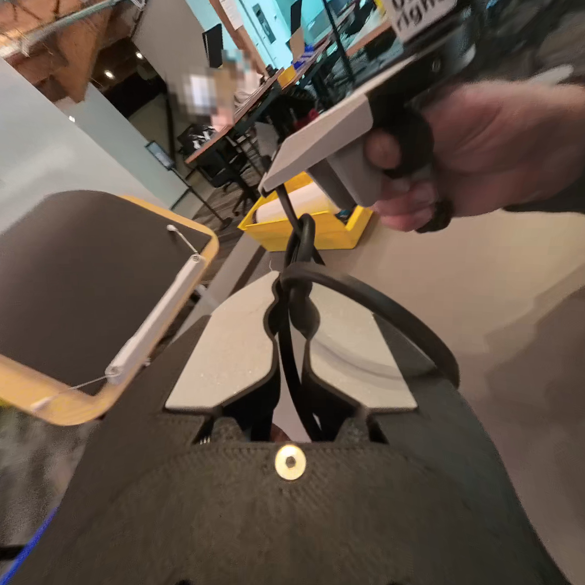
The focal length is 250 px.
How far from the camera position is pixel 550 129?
142mm

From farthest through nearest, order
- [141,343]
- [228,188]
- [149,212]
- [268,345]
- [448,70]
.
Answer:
[228,188]
[149,212]
[141,343]
[448,70]
[268,345]

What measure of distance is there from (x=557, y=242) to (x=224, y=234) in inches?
127.60

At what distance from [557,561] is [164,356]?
0.913 feet

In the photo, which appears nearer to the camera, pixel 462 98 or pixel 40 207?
pixel 462 98

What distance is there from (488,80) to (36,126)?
5.210 metres

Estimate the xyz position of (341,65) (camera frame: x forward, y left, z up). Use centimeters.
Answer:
(413.2, -82.3, 381.9)

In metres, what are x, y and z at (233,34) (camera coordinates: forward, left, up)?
(3.491, 0.839, 3.665)

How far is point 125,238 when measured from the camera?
16.26 inches

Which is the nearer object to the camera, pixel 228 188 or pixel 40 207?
pixel 40 207

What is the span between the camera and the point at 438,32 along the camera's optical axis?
0.136m

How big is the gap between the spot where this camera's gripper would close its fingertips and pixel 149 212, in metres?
0.416

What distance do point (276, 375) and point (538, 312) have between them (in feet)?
0.996

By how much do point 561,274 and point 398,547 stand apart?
34.2 centimetres

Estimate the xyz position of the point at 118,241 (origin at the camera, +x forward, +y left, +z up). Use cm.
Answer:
(40.8, 28.9, 8.4)

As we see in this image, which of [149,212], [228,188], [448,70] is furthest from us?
[228,188]

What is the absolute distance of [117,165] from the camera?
403.6 centimetres

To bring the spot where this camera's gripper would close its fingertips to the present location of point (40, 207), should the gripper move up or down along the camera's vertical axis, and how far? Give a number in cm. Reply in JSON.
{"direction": "up", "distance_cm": 15.7}

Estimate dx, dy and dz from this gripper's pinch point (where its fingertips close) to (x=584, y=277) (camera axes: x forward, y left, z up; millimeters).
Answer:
(98, -286, 4)

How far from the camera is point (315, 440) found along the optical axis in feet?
0.373

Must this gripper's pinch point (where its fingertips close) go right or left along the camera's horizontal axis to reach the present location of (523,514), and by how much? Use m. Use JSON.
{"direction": "right", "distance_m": 0.043}

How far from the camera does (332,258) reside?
48.3 cm

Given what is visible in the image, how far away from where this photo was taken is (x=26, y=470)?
231.1 cm

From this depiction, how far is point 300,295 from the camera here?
10.7 cm

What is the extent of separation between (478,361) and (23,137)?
526.9 centimetres

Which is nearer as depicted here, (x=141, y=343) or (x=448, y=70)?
(x=448, y=70)

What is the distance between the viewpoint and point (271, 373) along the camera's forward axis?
2.81 inches
